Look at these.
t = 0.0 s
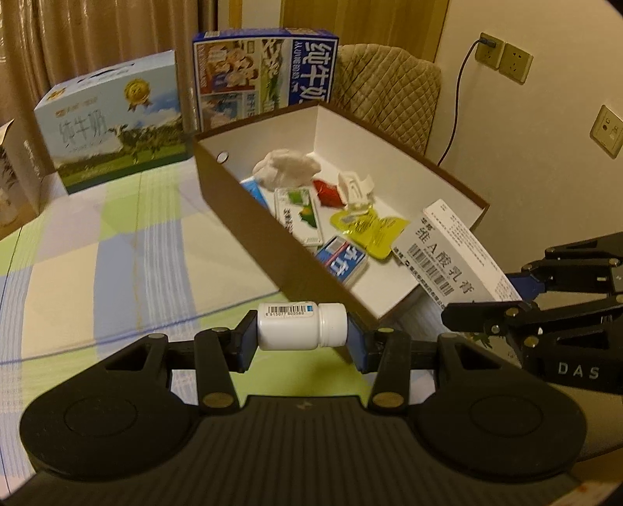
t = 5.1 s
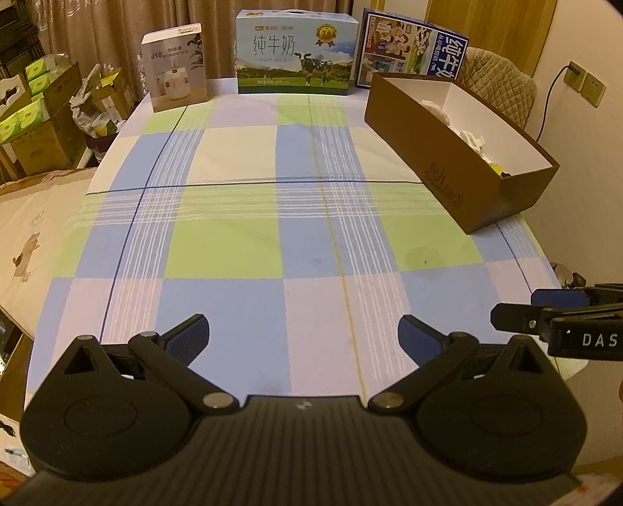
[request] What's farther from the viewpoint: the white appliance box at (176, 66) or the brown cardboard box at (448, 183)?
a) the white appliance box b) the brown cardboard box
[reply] a)
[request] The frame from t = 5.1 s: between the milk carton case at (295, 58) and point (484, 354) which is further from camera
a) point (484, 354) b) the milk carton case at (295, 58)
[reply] b)
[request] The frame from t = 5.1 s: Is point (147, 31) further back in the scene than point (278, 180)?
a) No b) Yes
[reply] b)
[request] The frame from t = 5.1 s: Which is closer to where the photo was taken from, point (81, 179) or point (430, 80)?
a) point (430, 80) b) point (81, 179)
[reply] a)
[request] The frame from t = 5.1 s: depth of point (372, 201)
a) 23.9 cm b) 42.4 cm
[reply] b)
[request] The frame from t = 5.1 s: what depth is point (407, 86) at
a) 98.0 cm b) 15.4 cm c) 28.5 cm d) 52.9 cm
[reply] d)
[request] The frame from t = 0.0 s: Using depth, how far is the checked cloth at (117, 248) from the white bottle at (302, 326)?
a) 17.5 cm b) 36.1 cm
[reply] b)
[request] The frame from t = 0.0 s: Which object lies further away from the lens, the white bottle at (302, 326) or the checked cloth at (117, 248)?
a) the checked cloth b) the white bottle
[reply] a)
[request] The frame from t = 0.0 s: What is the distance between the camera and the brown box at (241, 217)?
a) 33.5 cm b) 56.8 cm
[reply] a)
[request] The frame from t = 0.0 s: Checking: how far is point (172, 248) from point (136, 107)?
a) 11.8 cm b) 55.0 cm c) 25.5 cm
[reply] c)
